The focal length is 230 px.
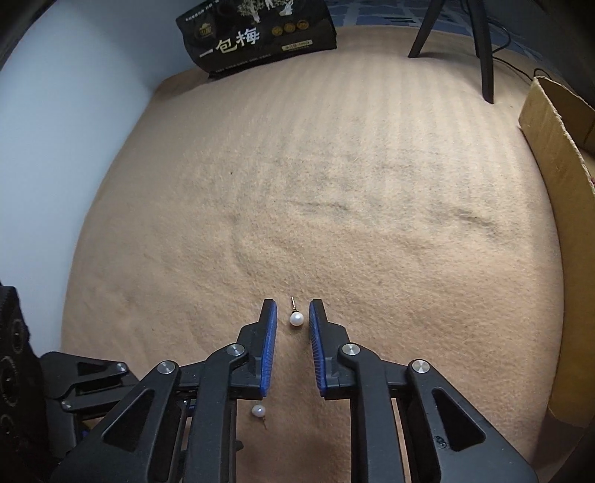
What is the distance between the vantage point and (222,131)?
234mm

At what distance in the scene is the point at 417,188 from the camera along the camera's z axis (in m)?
0.14

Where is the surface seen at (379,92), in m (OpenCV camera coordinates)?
(0.086, -0.153, 0.177)

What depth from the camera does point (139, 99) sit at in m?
0.38

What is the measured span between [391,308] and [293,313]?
0.191ft

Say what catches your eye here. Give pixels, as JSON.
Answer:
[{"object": "black printed bag", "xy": [257, 33]}]

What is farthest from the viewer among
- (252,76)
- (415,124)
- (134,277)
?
(252,76)

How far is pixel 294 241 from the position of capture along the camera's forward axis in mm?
154

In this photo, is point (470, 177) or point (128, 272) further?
point (128, 272)

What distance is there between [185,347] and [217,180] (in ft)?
0.50

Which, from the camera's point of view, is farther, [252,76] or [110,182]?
[110,182]

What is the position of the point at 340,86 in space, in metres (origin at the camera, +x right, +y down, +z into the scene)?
(0.051, -0.173, 0.198)

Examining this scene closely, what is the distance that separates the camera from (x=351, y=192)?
5.97 inches

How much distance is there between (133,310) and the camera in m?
0.19

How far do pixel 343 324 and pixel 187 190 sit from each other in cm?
19.5

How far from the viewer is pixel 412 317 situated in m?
0.11

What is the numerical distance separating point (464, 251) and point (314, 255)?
98 millimetres

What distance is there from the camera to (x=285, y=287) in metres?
0.14
